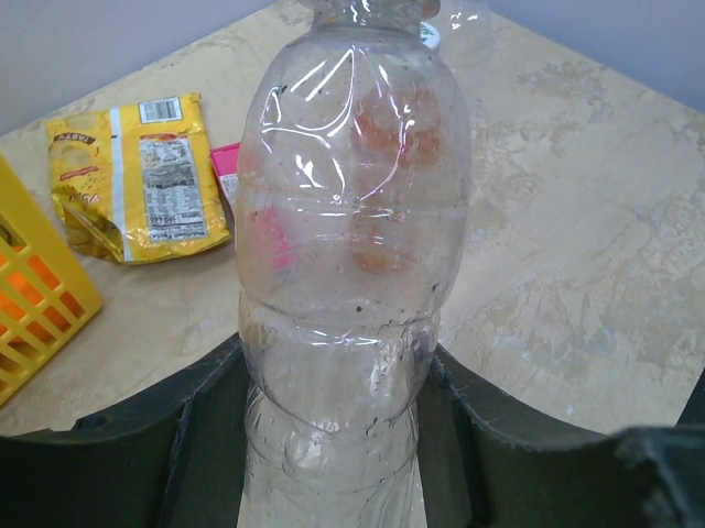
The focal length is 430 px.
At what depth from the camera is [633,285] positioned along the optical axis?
41.4cm

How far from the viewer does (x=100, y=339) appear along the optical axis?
366 mm

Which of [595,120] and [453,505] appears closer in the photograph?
[453,505]

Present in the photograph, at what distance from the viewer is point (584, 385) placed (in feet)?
1.185

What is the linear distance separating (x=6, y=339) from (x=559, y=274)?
45.8 centimetres

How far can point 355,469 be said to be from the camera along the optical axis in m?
0.100

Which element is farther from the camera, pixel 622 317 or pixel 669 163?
pixel 669 163

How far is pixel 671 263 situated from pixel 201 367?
48.0 centimetres

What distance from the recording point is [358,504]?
0.104 metres

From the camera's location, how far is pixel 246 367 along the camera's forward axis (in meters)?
0.121

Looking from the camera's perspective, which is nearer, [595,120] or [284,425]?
[284,425]

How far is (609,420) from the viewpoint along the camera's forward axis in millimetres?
347

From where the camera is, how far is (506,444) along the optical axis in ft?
0.183

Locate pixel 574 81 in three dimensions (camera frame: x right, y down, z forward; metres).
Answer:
(0.290, -0.251, 0.574)

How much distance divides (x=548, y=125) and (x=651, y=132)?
0.430 feet

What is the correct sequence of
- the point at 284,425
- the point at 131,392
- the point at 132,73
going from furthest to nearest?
the point at 132,73, the point at 131,392, the point at 284,425

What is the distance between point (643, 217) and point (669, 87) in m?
0.275

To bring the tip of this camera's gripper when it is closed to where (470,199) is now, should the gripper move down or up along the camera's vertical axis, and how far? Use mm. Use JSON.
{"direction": "up", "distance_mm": 97}

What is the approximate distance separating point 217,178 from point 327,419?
376 mm

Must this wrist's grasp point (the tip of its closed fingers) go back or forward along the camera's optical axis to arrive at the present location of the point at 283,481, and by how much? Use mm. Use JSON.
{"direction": "back", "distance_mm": 46}

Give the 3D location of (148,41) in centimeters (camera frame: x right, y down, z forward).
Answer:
(-27.2, -29.1, 54.6)

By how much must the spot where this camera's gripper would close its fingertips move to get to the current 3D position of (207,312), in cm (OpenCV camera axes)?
(-12.7, 1.6, 23.4)

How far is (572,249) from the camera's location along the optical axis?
1.421 feet

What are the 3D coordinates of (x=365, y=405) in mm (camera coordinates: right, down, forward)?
(1, 30, 94)

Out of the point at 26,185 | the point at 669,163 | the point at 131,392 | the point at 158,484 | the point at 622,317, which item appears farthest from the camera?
the point at 669,163

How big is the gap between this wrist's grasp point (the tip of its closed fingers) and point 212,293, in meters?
0.275

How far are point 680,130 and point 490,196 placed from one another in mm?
286
